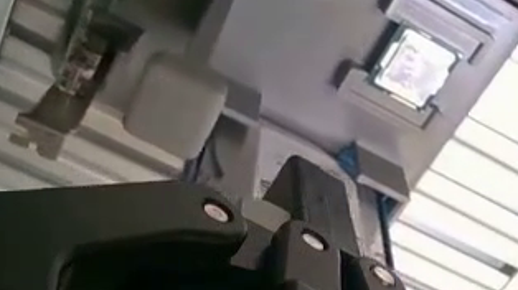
open gripper how much for the small silver chip, in centimetres? Tell me briefly.
Around 3.6cm, I'd say.
